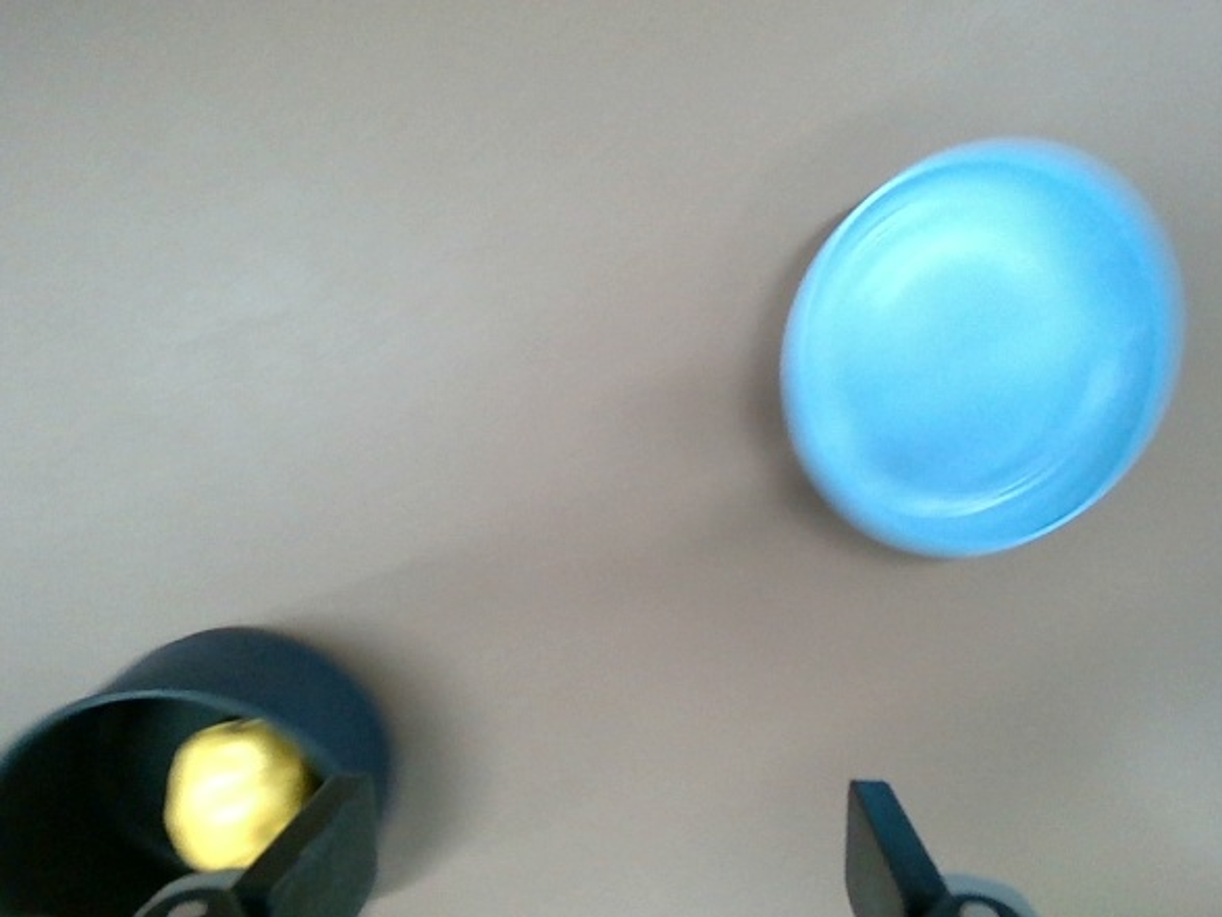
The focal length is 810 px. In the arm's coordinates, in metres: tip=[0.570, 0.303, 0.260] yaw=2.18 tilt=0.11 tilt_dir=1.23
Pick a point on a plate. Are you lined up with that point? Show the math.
Plate: pixel (981, 354)
Spot straight below the gripper: (611, 511)
Gap right in the image: about 0.196 m
Gap up in the image: about 0.079 m
Image right, in the arm's axes = (cos(yaw), sin(yaw)) = (cos(2.18), sin(2.18)) = (-0.572, 0.820)
Image up, in the arm's axes = (-sin(yaw), cos(yaw)) = (-0.820, -0.572)
Move = gap right * image right + gap up * image up = 0.196 * (-0.572, 0.820) + 0.079 * (-0.820, -0.572) = (-0.177, 0.116) m
New position = tip + move = (0.570, 0.303) + (-0.177, 0.116) = (0.393, 0.419) m
Distance to move = sqrt((-0.177)^2 + 0.116^2) = 0.212 m
Lined up (within 0.02 m)? 0.212 >= 0.02, so no
